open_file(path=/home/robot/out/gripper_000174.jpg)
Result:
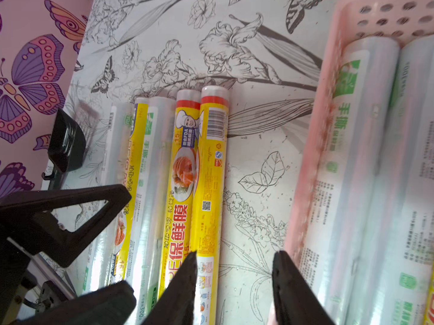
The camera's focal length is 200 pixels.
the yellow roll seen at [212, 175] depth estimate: 25.2 centimetres
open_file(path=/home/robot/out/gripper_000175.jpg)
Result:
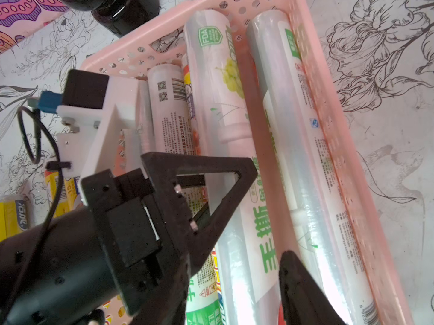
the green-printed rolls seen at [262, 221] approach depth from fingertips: 5.1 centimetres
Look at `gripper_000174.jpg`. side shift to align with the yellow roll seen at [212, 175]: left: 3.2 centimetres
